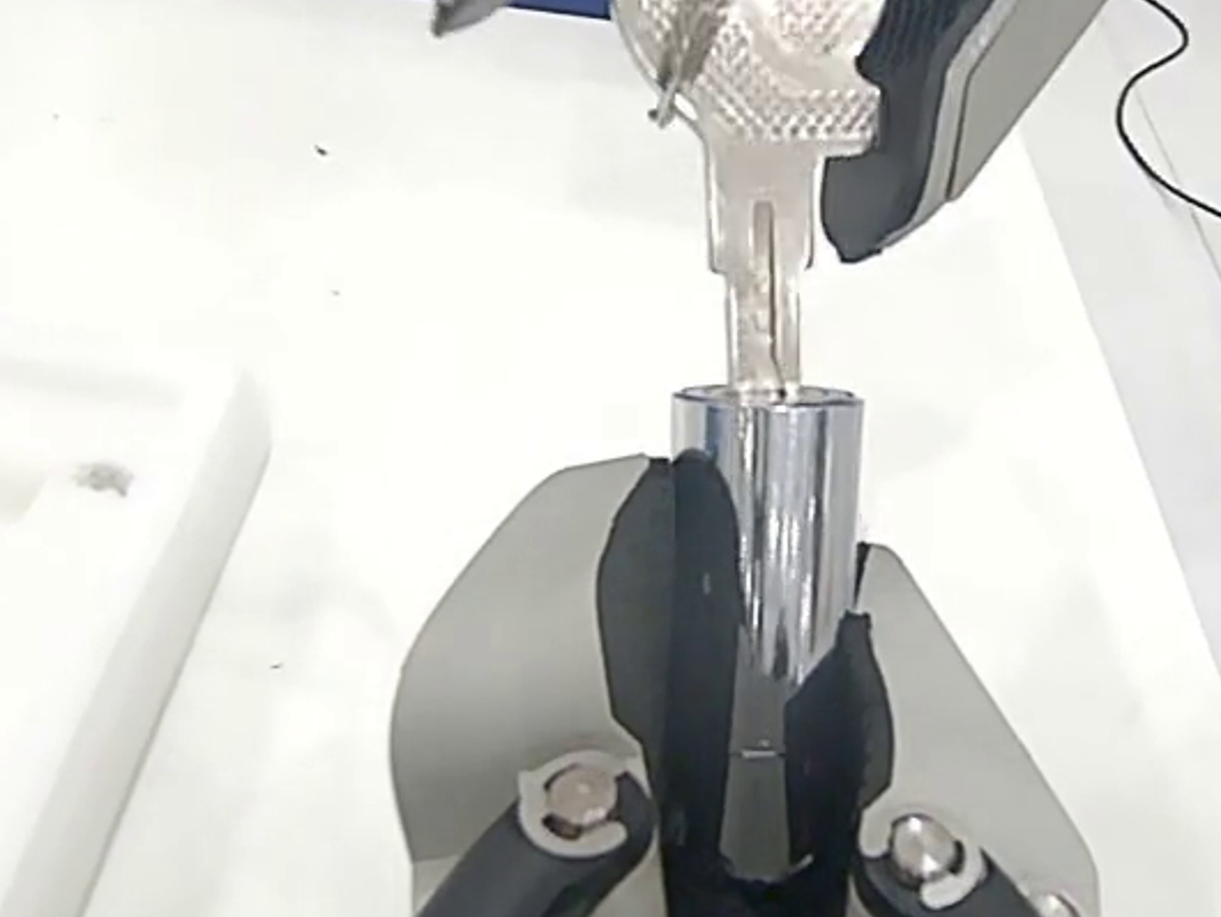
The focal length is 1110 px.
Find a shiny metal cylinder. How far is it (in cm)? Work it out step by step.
Position in the image: (786, 461)
Edge pixels: (754, 876), (768, 397)
Apparent size = √((768 − 754)² + (876 − 397)²) = 479 px
Physical size ≈ 4.5 cm
Distance = focal length × physical size / apparent size = 1110 × 4.5 / 479 = 10.4 cm
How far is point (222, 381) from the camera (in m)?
0.369
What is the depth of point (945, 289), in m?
0.520
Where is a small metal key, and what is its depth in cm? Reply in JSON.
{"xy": [745, 14], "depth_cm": 9.7}
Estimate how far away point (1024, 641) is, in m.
0.411
